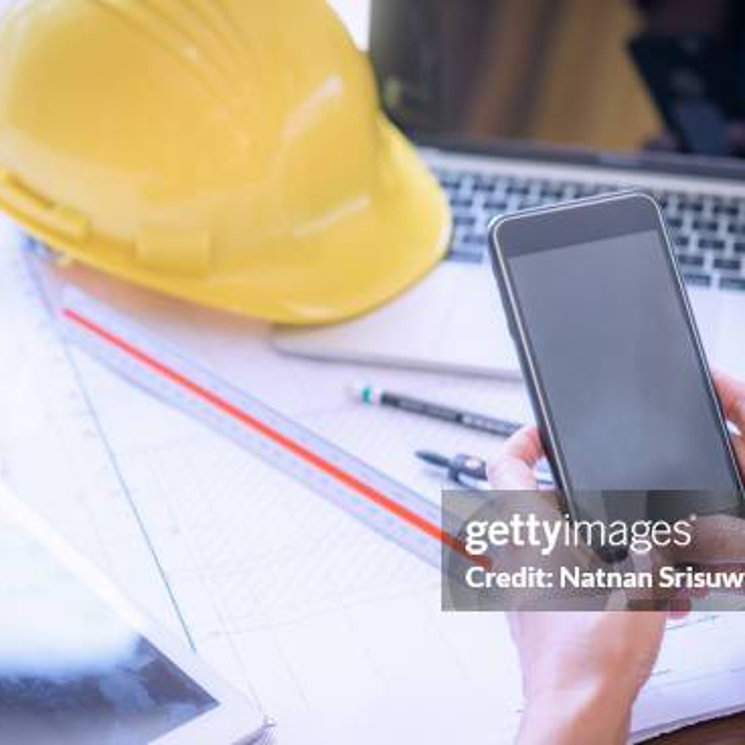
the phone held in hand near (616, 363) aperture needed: 78 mm
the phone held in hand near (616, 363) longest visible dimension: 150 mm
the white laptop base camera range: 1065 mm
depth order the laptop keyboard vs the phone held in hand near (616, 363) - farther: the laptop keyboard
